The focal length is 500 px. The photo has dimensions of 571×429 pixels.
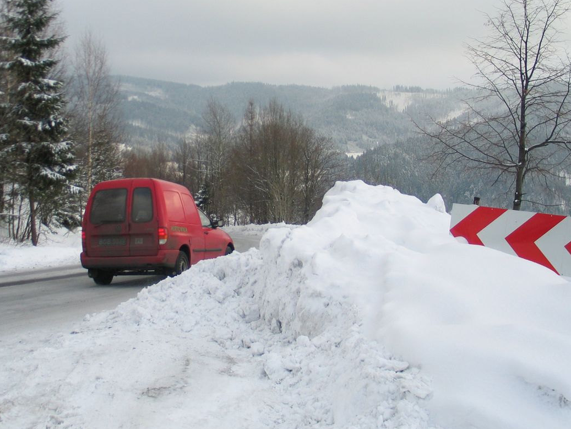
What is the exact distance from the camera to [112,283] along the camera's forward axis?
10611 mm

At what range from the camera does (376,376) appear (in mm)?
3314

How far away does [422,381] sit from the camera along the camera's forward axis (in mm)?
3210

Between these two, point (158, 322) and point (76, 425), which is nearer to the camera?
point (76, 425)

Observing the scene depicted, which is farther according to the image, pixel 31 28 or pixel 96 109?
pixel 96 109

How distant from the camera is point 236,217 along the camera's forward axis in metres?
57.2

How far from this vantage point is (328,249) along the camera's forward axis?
19.0ft

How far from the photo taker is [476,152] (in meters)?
13.4

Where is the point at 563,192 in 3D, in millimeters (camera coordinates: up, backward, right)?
(590, -13512, 7515)

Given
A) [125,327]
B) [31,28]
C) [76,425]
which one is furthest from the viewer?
[31,28]

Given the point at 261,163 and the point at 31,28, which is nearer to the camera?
the point at 31,28

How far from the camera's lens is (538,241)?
6.35 meters

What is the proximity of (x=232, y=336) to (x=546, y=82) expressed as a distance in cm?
1070

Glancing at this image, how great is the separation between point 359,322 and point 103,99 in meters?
31.7

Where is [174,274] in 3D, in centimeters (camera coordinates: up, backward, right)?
(-119, -981, -219)

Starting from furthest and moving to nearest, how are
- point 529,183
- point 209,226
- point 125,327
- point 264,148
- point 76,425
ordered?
point 264,148 > point 529,183 > point 209,226 > point 125,327 > point 76,425

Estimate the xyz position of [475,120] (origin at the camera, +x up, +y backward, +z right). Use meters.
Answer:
(2.54, -13.48, 5.14)

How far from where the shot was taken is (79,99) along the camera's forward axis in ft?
97.8

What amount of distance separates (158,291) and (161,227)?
3.17m

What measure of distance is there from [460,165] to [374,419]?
12004 mm

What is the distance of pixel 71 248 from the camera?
19.0 metres

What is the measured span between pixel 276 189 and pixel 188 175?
34.4 m

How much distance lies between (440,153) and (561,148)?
2.91 metres
